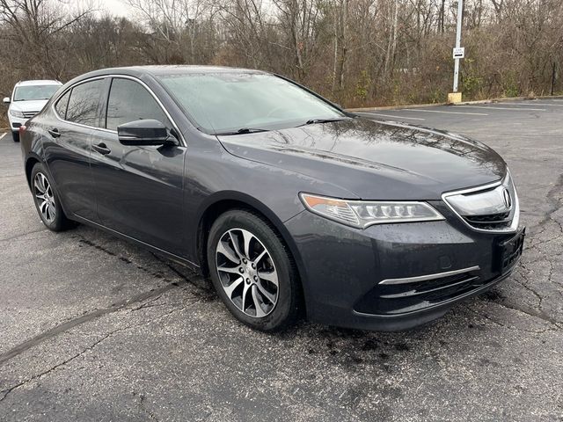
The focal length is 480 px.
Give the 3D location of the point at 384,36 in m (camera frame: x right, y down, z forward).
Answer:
(4.44, -7.51, 20.45)

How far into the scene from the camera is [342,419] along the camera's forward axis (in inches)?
84.5

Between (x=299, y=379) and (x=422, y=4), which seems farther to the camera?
(x=422, y=4)

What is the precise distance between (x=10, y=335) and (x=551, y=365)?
314 cm

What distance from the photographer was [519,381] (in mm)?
2336

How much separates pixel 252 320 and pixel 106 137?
6.29 feet

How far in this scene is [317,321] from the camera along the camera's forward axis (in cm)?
255

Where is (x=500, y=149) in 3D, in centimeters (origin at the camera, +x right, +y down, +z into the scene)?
(382, -106, 827)

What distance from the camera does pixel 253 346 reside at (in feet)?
9.01

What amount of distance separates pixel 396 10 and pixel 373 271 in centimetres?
1998

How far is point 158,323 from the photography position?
9.98 feet

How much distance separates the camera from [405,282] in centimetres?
233

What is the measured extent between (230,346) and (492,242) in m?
1.55

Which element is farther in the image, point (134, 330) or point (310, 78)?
point (310, 78)

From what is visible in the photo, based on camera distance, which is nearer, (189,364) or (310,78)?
(189,364)

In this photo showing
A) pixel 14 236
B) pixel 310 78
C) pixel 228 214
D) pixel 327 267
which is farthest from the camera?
pixel 310 78

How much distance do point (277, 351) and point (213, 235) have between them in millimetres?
805

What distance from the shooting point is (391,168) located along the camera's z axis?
2.55 meters

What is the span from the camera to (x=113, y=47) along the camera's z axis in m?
40.8

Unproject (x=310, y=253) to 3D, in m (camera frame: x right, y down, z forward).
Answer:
(0.15, 0.22, 2.42)

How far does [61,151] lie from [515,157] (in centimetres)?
652

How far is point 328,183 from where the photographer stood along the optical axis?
2.45 meters

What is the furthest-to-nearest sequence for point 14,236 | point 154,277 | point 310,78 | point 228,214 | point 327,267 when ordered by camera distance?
point 310,78 > point 14,236 > point 154,277 > point 228,214 > point 327,267
